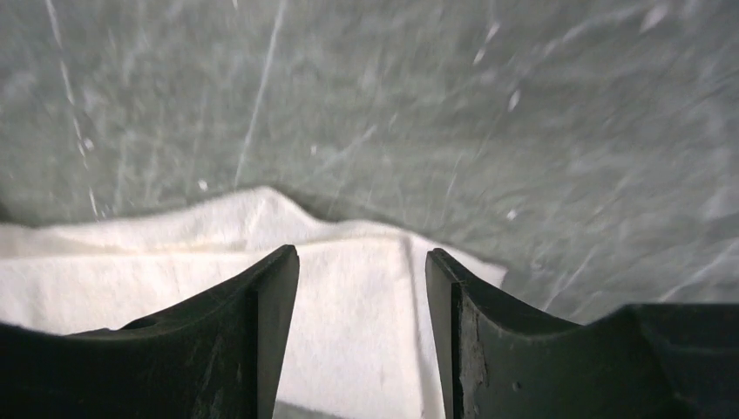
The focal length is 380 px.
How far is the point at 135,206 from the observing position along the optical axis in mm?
312

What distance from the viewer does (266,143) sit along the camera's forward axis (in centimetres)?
26.4

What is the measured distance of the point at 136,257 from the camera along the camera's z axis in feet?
1.024

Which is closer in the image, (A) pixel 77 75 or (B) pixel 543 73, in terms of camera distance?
(B) pixel 543 73

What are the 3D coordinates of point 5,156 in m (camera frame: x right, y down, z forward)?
(-0.335, -0.046, 0.339)

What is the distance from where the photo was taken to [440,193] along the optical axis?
0.785ft

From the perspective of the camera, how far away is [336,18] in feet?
0.753

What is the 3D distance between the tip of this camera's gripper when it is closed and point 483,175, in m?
0.114

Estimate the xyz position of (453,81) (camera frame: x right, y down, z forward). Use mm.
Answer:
(45, -74, 220)

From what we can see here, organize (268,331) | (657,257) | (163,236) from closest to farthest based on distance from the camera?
1. (268,331)
2. (657,257)
3. (163,236)

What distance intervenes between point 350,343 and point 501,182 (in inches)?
6.13

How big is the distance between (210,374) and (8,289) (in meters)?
0.401

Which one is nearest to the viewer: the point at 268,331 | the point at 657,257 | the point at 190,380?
the point at 190,380

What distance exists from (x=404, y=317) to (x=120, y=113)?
0.266 metres

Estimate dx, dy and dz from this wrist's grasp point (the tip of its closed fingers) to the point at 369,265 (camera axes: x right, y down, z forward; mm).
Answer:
(1, 21, 110)

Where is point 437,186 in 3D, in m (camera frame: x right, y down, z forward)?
(0.039, -0.013, 0.239)

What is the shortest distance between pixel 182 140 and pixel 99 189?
10.3 cm

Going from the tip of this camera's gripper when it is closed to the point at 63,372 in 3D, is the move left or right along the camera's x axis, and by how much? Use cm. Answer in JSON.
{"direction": "left", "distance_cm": 3.0}

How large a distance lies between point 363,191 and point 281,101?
82mm

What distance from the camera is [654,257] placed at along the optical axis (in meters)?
0.215

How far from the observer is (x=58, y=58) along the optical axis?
0.294 metres

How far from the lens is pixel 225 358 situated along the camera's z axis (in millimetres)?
78

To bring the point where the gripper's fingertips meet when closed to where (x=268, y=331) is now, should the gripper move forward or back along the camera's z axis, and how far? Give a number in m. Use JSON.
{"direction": "back", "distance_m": 0.040}

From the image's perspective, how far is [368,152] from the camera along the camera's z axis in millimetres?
246

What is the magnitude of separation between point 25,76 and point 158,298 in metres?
0.212

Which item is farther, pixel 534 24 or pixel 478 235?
pixel 478 235

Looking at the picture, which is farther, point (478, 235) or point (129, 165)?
point (129, 165)
